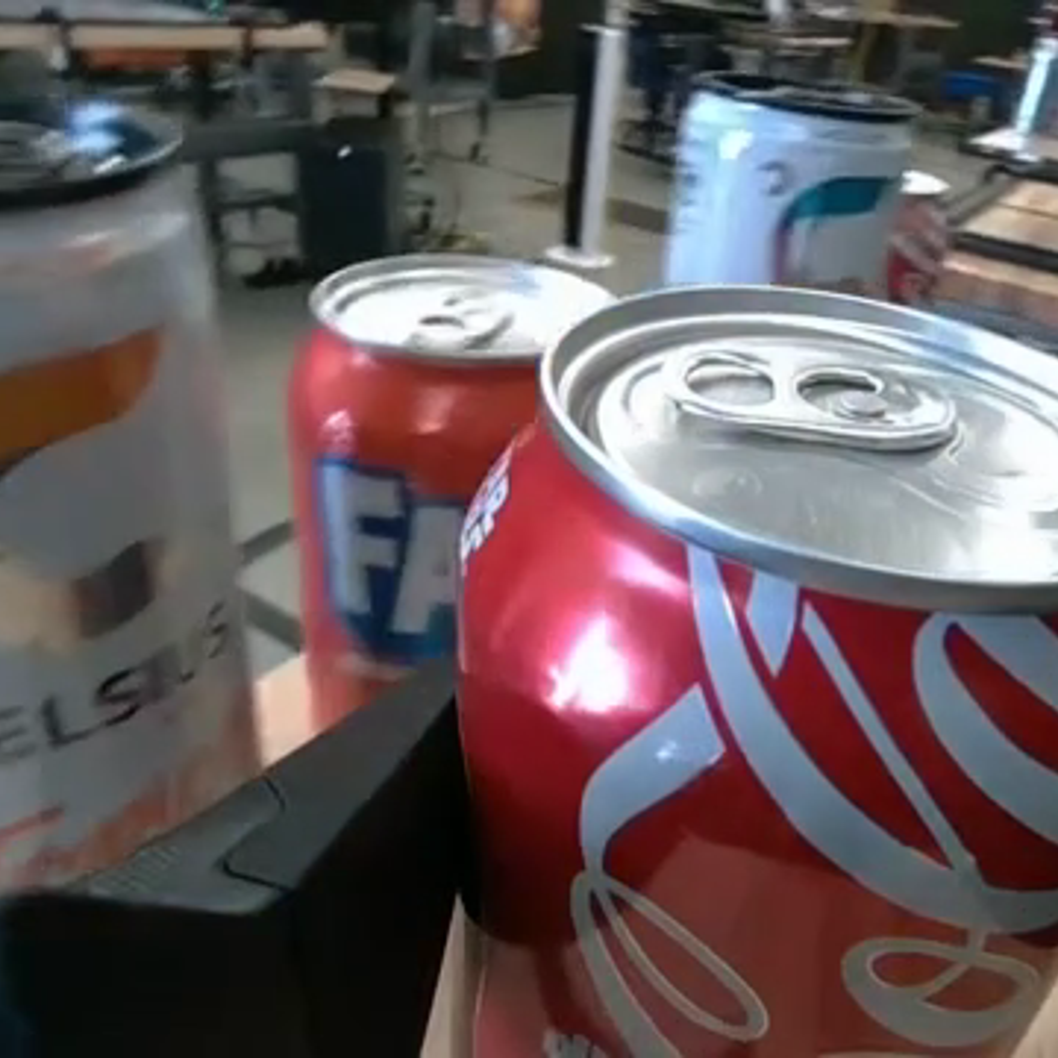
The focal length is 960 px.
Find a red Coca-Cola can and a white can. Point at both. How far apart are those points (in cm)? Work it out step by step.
Red Coca-Cola can: at (924, 236), depth ≈ 32.5 cm
White can: at (792, 148), depth ≈ 21.7 cm
Offset in the image plane ≈ 6.2 cm
Depth offset = 32.5 − 21.7 = 10.8 cm
Total distance = √(offset in the image plane² + depth offset²) = √(6.2² + 10.8²) = 12.5 cm
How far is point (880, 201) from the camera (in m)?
0.23
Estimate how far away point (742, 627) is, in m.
0.06
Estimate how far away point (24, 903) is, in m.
0.04
